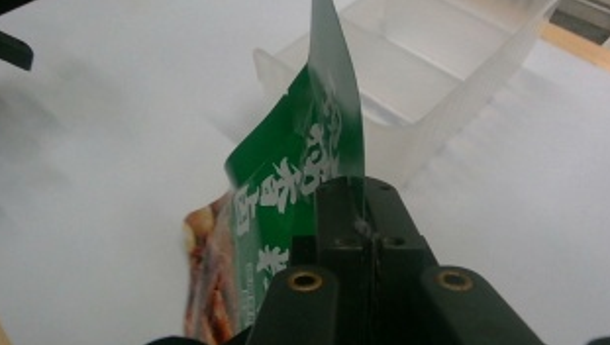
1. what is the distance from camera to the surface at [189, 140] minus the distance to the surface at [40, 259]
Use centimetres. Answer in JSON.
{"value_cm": 5.7}
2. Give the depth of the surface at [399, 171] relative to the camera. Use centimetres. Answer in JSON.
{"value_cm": 28.9}
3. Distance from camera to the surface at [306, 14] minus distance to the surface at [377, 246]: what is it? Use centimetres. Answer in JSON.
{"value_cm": 37.7}
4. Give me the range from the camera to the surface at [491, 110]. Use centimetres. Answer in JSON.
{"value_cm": 36.7}
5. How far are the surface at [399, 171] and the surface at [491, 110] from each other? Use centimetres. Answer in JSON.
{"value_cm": 13.6}
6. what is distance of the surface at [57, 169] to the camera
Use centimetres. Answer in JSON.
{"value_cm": 35.2}
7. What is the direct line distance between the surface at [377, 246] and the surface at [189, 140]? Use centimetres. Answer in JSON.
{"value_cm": 30.6}
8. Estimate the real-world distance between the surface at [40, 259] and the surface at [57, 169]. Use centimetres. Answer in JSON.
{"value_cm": 8.1}
